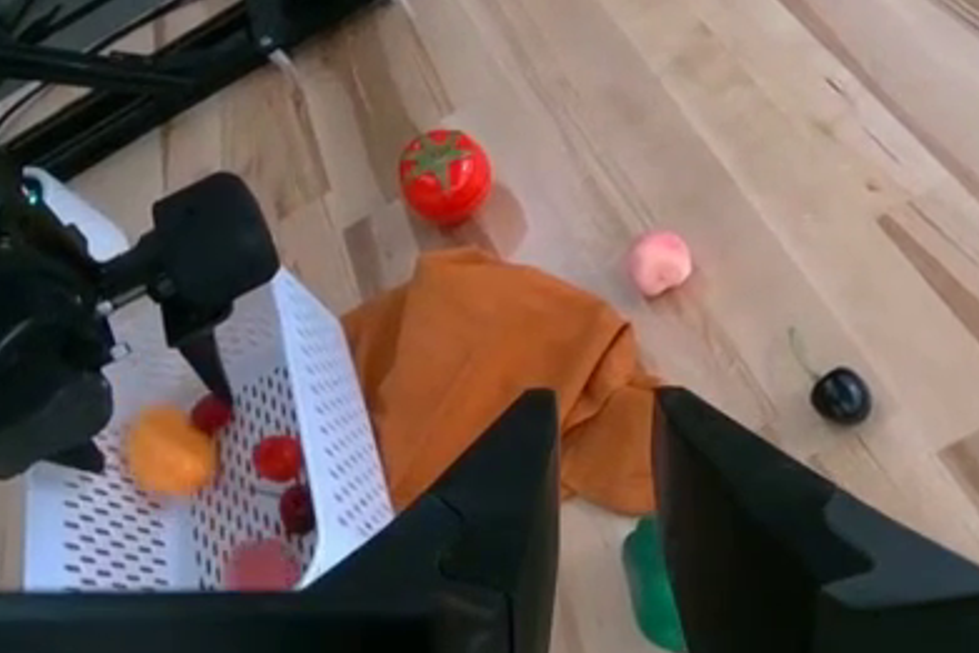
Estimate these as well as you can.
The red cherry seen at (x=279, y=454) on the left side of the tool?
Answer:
Yes
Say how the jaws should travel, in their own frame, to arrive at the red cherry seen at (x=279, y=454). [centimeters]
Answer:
Left: 14.5 centimeters; down: 17.6 centimeters; forward: 26.5 centimeters
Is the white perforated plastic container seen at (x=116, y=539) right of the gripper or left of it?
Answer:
Left
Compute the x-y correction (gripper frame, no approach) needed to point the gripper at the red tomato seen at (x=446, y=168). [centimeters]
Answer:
Left: 6.3 centimeters; down: 4.8 centimeters
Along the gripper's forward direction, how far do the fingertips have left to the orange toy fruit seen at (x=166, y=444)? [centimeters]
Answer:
27.4 centimeters
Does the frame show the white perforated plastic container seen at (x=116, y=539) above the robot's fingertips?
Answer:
No
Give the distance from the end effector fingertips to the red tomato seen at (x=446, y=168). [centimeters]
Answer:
37.1 centimeters
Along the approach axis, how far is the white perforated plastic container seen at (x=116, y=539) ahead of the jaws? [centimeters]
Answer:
23.9 centimeters
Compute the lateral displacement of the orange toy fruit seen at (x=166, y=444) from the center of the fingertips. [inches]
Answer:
Left: 8.2 inches
